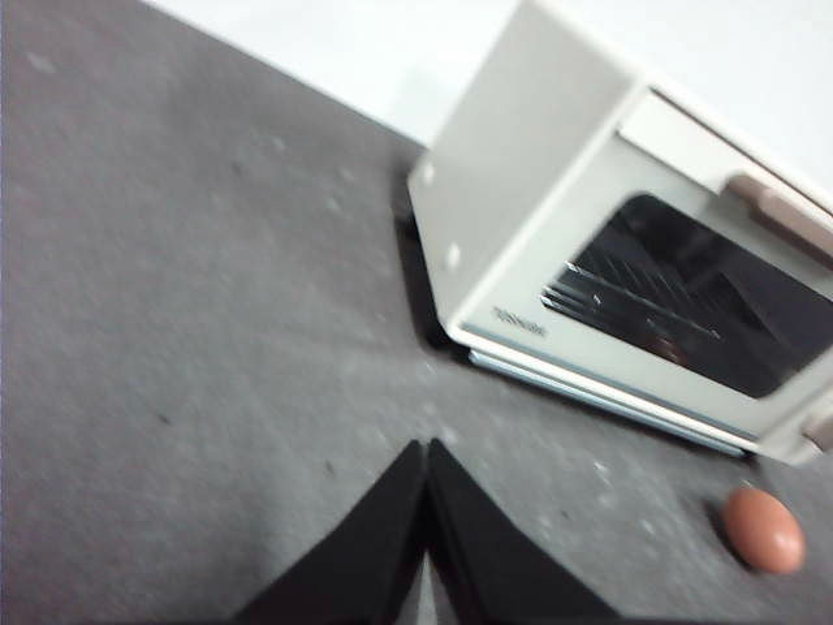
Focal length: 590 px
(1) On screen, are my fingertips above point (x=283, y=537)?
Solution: Yes.
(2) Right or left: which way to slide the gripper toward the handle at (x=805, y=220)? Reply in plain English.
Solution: Relative to the end effector, the handle at (x=805, y=220) falls on the right.
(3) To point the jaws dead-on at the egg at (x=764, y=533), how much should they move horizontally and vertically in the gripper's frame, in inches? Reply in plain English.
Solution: To line the gripper up with the egg at (x=764, y=533) in its own frame, it should move 8.8 inches right and 8.0 inches down.
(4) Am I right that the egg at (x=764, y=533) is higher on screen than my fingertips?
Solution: No.
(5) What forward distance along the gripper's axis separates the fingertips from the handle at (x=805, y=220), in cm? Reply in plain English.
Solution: Projected onto the approach axis, the distance from the fingertips to the handle at (x=805, y=220) comes to 19.9 centimetres.
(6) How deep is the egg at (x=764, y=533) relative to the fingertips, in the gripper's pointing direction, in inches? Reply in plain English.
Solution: Depth-wise, along the approach, the egg at (x=764, y=533) lies in front of the fingers by 8.4 inches.
